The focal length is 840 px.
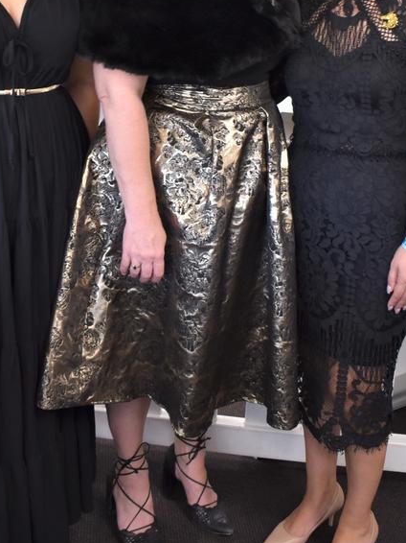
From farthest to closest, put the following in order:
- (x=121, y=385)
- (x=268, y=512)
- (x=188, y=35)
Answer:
(x=268, y=512) > (x=121, y=385) > (x=188, y=35)

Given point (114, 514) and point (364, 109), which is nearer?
point (364, 109)

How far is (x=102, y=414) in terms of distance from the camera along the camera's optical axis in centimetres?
232

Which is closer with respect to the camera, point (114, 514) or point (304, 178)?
point (304, 178)

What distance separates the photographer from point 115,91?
1490mm

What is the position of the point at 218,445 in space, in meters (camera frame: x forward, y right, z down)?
(2.27, 0.04, 0.45)

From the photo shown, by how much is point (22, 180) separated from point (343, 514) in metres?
1.03

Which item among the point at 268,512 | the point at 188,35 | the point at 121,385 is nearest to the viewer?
the point at 188,35

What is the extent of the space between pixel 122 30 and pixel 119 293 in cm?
53

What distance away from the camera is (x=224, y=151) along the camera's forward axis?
5.17 feet

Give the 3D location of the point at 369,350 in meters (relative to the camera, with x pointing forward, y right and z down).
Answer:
(1.71, 0.33, 0.15)

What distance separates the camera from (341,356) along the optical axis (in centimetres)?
173

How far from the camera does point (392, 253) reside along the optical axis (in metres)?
1.63

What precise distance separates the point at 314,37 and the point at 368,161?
26 cm

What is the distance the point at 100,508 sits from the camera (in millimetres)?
2119

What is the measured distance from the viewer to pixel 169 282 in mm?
1676

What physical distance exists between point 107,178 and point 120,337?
0.34 meters

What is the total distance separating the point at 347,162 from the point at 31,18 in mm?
646

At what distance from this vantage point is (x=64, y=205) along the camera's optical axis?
1613 mm

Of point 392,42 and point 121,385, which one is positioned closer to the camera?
point 392,42

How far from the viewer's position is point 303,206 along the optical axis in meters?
1.66

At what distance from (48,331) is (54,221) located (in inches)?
8.8

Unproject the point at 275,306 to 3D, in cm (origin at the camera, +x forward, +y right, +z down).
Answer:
(169, 14, 7)
